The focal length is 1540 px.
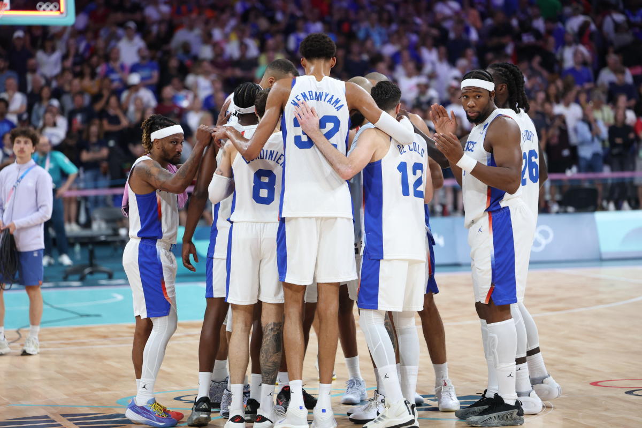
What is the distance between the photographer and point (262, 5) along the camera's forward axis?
39.3 metres

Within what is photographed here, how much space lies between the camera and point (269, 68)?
1214cm

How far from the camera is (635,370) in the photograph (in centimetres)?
1367

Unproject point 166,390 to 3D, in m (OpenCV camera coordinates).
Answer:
(-1.30, 1.48, 12.92)

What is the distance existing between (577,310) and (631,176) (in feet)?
33.8

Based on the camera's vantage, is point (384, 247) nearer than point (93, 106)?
Yes

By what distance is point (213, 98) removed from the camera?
107ft

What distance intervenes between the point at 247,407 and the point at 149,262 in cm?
129

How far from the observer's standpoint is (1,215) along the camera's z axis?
1684 centimetres

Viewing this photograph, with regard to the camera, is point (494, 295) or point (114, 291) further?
point (114, 291)

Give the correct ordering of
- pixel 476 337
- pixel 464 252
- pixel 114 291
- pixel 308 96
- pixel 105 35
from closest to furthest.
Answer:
pixel 308 96, pixel 476 337, pixel 114 291, pixel 464 252, pixel 105 35

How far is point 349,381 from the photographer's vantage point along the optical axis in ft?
40.8

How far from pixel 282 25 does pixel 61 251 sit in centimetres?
1286

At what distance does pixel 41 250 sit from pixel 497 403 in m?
7.52

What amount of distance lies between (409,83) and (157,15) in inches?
248

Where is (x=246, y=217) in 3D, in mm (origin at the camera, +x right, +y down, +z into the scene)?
(-528, 25, 10891)

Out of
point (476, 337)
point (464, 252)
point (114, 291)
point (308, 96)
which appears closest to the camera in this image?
point (308, 96)

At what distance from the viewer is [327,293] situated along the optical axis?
33.9ft

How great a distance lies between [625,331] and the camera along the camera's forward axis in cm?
1725

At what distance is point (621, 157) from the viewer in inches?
1238

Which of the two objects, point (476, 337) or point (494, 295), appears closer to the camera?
point (494, 295)

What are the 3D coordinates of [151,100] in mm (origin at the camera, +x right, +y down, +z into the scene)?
(-3512, -2340, 31844)

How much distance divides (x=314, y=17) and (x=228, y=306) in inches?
1088
